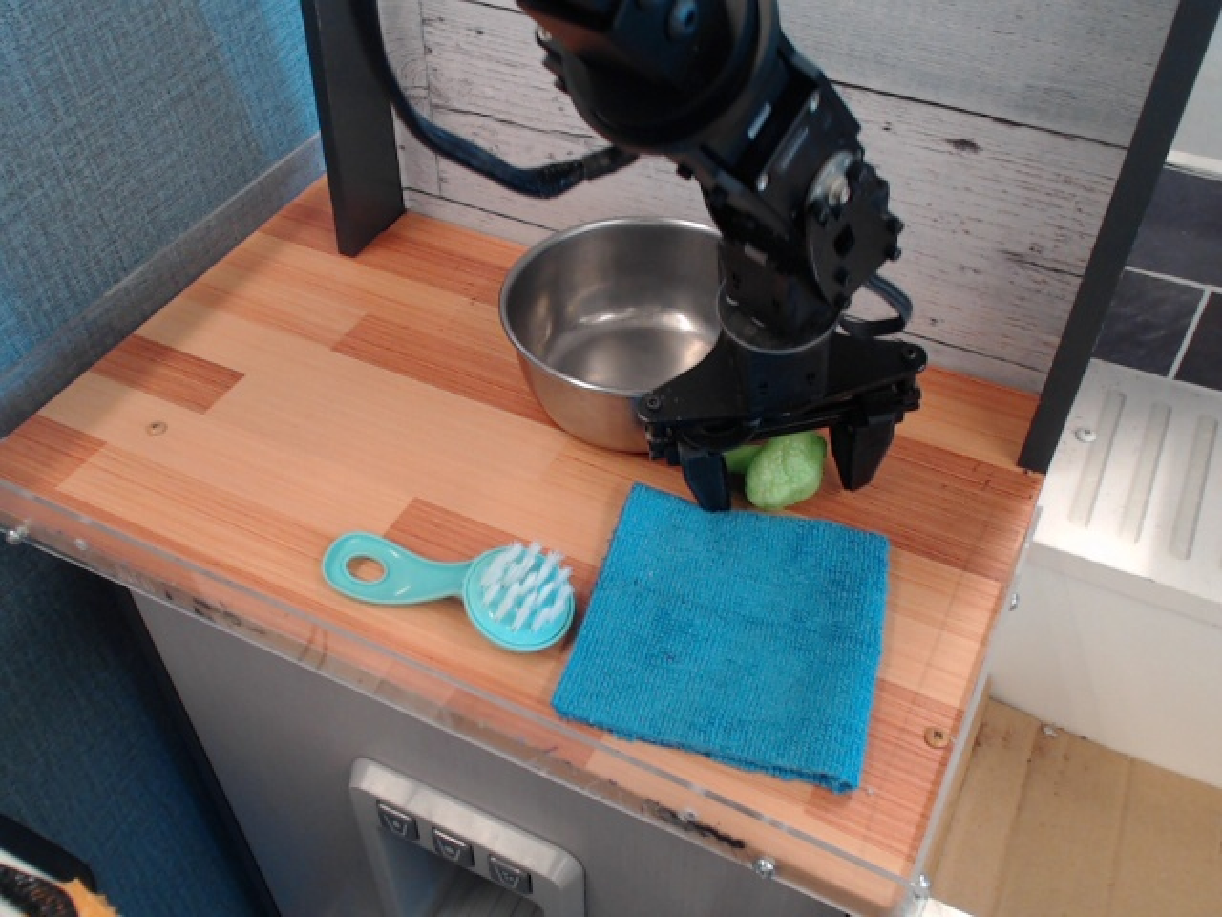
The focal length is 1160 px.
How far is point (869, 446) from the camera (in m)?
0.429
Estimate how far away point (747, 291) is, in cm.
36.1
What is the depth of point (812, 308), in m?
0.359
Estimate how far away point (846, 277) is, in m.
0.345
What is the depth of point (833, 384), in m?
0.408
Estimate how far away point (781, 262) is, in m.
0.337
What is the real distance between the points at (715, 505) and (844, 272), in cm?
13.5
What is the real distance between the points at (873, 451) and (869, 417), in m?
0.022
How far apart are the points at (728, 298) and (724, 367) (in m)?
0.046
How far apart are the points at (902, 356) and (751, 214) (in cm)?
9.4
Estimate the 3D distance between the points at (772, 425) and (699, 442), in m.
0.028
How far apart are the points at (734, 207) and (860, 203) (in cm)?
4.7
